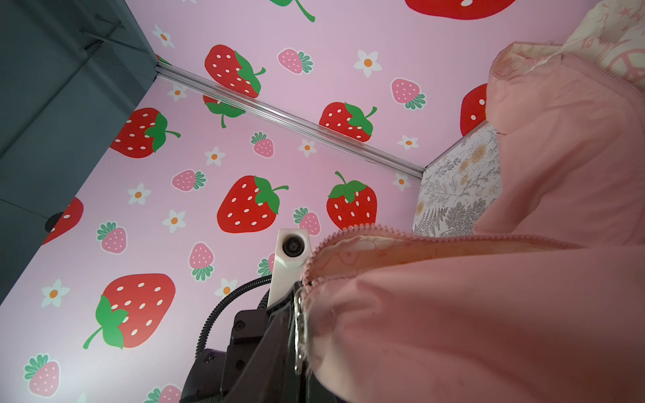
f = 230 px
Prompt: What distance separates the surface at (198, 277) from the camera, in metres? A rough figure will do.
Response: approximately 0.64 metres

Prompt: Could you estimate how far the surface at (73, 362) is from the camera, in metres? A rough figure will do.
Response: approximately 0.55 metres

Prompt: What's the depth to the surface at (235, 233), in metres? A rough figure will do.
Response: approximately 0.68 metres

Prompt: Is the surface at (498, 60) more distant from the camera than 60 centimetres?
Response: no

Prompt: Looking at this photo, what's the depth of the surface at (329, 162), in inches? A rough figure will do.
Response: approximately 31 inches

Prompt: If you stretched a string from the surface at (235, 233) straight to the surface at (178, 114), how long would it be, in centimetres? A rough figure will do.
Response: approximately 44 centimetres

